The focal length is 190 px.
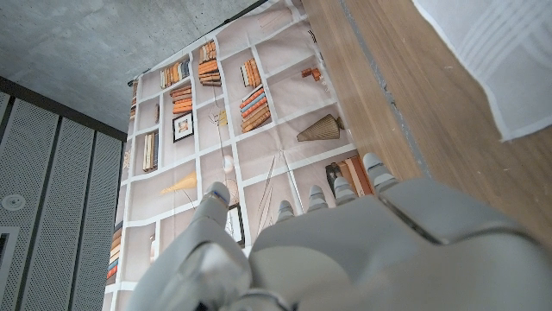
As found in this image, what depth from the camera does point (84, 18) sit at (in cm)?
87.6

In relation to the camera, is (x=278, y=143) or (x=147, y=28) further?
(x=147, y=28)

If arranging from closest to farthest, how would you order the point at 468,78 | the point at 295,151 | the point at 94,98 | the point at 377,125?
the point at 468,78
the point at 377,125
the point at 295,151
the point at 94,98

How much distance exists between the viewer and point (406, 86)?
227mm

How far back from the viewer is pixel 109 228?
4.197ft

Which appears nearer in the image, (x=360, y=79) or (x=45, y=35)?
(x=360, y=79)

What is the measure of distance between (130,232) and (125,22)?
2.966 ft

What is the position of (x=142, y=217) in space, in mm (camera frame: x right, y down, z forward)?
(-445, 179, 661)

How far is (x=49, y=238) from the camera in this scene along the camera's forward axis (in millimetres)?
1005

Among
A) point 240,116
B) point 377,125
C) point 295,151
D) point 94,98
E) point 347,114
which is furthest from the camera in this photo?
point 94,98

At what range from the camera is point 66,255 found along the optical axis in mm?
1047

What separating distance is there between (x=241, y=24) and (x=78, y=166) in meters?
1.296

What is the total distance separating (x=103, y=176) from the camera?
1.347 m

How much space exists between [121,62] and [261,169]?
1.090 m

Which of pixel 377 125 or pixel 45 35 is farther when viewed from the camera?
pixel 45 35

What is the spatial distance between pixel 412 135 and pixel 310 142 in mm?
330

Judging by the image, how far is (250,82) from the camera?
71.8 cm

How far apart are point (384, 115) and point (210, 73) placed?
0.722 meters

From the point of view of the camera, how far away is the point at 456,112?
0.541 ft

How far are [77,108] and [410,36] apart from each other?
1.810 meters

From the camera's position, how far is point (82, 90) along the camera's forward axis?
1174 mm

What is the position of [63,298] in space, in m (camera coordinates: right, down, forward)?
(-1.068, 0.648, 0.985)

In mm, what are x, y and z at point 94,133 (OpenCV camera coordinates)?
(-1270, -178, 1373)
